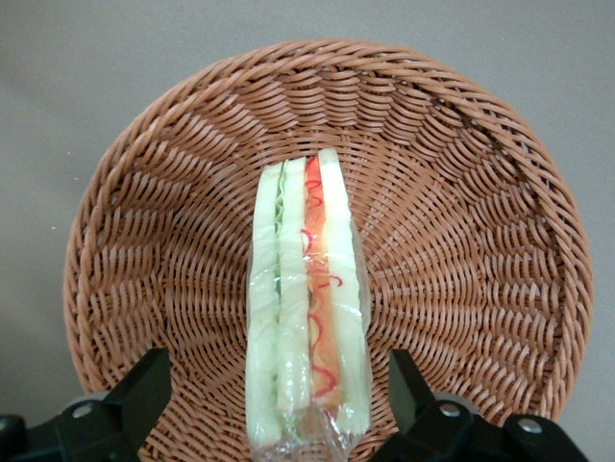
Q: Tell me how far into the scene the spot at (x=474, y=76) sits, measured from the camera.
A: Looks like 24.3 cm.
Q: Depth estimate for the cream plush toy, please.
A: I can't spot any cream plush toy.
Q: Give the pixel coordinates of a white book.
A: I'd need a view that shows the white book, and this one doesn't.
Q: From where this photo was taken, how far away is the spot at (x=186, y=38)?
A: It's roughly 24.0 cm from the lens.
